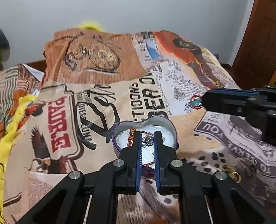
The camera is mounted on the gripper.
how far is it the newspaper-and-poster print bedsheet at (206, 140) to the heart-shaped tin at (167, 126)
In centimetres, please.
7.1 centimeters
Could you check if the newspaper-and-poster print bedsheet at (206, 140) is closer to the camera than 43 centimeters?
Yep
Need the farther of point (180, 125) and point (87, 75) from the camera.
Point (87, 75)
Which of these is closer to the viewer: point (153, 19) or the heart-shaped tin at (167, 126)?
The heart-shaped tin at (167, 126)
